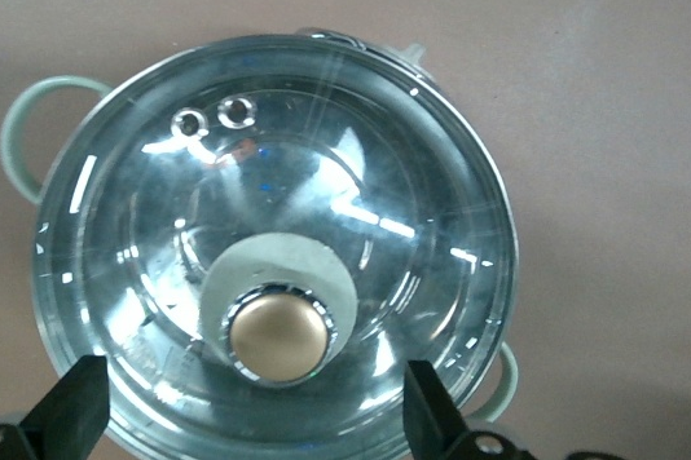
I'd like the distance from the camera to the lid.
0.202 meters
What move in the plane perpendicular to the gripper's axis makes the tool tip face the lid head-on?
right by 0.016 meters; up by 0.024 meters
